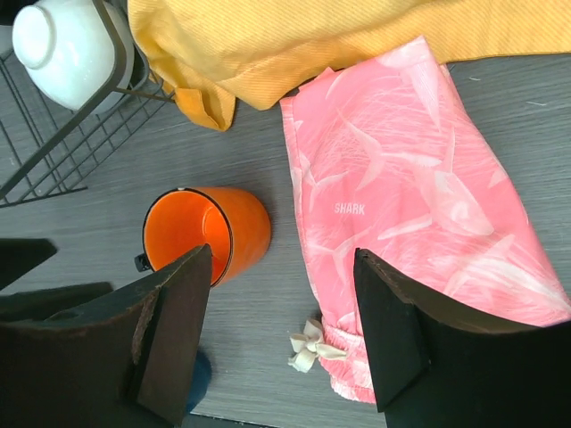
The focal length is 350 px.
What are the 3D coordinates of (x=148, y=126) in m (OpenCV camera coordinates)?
(-0.155, -0.098, 0.389)

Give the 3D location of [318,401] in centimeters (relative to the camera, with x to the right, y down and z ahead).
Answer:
(3.2, 18.8, 34.6)

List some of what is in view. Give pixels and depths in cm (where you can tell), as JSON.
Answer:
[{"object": "pink cloth", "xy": [401, 178], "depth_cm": 26.2}, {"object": "white bowl", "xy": [62, 40], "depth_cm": 30.8}, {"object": "dish rack", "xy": [53, 152]}]

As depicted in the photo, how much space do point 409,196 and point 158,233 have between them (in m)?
0.21

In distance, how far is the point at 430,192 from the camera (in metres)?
0.25

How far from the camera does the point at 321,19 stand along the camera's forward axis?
0.24 meters

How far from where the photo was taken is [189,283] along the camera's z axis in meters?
0.12

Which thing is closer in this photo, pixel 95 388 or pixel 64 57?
pixel 95 388

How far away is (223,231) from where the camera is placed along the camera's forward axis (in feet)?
1.20

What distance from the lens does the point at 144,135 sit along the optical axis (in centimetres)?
39.3

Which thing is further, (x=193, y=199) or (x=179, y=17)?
(x=193, y=199)

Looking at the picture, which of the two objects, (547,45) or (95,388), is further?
(547,45)

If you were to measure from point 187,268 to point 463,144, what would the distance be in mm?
218

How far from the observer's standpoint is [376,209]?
27.4 cm

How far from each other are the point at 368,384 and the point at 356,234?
4.66 inches

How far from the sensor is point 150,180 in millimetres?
396

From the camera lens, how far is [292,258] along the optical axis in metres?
0.34

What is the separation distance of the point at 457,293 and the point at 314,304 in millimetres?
132
